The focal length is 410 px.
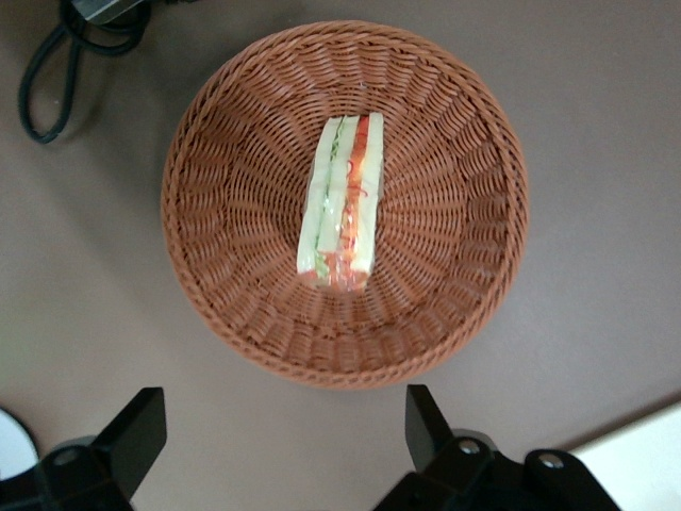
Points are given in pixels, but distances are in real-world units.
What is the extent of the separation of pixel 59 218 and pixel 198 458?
285mm

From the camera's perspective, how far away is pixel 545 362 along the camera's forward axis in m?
0.400

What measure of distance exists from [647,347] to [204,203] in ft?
1.430

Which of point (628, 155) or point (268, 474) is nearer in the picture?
point (628, 155)

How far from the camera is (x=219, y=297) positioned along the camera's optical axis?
1.242 ft

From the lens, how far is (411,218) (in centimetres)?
37.8

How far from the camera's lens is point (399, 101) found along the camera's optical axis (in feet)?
1.150

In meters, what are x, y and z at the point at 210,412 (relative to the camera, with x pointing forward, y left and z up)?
(0.431, 0.140, -0.159)

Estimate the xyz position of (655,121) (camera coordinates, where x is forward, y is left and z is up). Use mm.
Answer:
(356, -271, 121)

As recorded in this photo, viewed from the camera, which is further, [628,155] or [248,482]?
[248,482]

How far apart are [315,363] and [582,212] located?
0.919ft

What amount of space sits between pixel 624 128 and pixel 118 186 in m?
0.464

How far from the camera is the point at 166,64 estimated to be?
371 millimetres

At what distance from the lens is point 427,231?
38.0cm

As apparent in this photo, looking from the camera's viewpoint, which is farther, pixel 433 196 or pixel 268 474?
pixel 268 474

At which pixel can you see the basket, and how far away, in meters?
(229,128), 0.349 meters

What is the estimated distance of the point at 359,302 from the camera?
0.403 meters

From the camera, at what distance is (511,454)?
41.9cm

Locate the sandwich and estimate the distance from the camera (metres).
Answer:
[343,203], 0.302 metres
